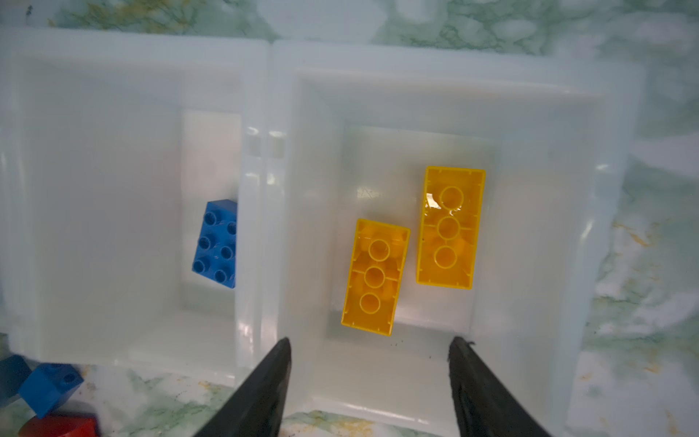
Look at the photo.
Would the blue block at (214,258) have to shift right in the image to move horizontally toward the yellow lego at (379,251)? Yes.
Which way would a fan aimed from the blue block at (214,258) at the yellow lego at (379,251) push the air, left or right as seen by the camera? Right.
